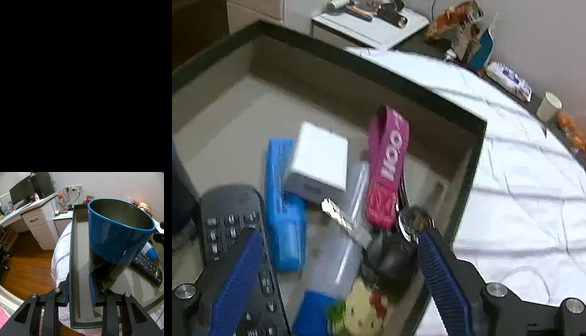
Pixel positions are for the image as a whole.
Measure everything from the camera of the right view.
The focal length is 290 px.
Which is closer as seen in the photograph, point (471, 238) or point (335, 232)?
point (335, 232)

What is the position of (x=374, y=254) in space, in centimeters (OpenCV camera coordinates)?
(-0.1, 5.3, 17.5)

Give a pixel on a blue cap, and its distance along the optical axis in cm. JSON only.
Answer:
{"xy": [315, 315], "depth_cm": 14.4}

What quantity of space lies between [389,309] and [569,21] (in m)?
1.069

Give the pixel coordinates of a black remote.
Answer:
(253,299)

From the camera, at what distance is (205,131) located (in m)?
0.217

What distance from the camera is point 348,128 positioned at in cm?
25.6

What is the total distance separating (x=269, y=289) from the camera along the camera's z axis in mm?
150

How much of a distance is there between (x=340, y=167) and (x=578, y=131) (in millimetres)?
1082

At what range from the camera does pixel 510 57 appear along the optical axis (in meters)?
0.990

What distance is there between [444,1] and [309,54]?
971mm

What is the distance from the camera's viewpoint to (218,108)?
234 millimetres

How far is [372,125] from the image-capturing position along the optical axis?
0.787 ft

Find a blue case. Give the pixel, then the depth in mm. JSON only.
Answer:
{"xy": [282, 204], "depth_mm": 183}

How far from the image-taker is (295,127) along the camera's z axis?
0.242m

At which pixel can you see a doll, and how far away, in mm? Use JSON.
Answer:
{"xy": [357, 323], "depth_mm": 149}

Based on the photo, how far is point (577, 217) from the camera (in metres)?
0.269

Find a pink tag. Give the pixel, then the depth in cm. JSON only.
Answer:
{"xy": [386, 161], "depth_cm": 20.8}

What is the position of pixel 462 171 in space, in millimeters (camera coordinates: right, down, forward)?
(65, 3, 221)

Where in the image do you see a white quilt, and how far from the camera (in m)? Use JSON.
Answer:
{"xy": [534, 237], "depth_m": 0.242}

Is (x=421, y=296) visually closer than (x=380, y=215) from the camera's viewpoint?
Yes

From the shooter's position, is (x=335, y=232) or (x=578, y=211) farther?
(x=578, y=211)

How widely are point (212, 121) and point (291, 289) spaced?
16.0 cm
